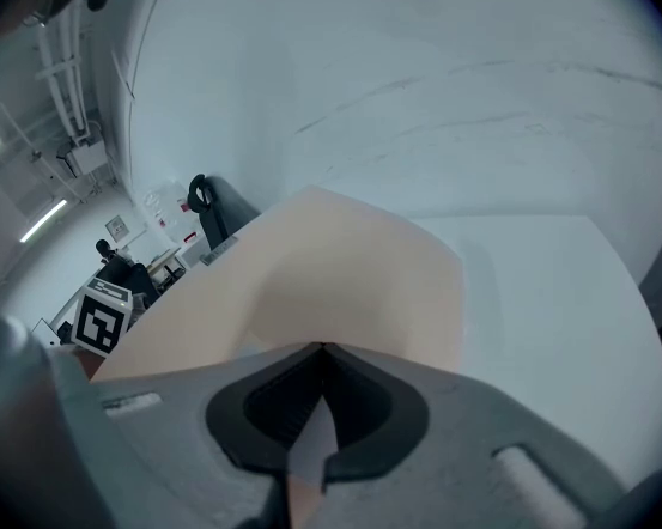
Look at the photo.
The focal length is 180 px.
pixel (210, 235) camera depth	0.881 m
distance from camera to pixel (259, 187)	0.659 m
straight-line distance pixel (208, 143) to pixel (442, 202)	0.932 m
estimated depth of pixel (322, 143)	0.429 m
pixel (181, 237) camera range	1.051 m
